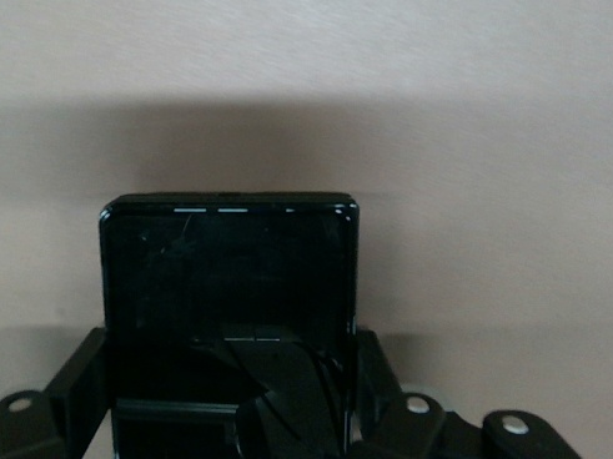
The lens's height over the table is 14 cm.
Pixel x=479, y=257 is 0 cm above the table.
